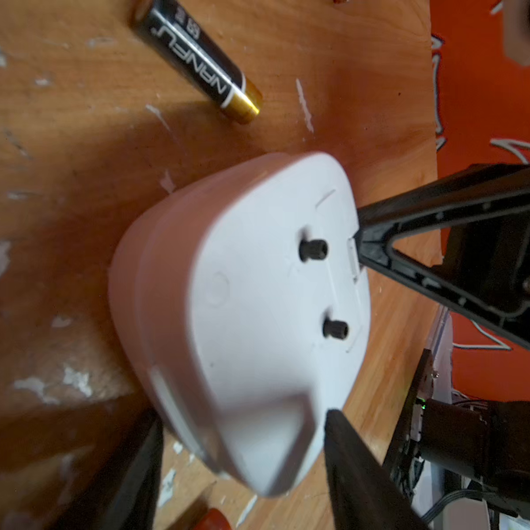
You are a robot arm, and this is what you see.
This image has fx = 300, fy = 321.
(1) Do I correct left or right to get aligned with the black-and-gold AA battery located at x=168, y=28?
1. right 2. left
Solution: 2. left
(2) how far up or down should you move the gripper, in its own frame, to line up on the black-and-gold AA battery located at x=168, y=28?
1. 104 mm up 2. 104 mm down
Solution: 1. 104 mm up
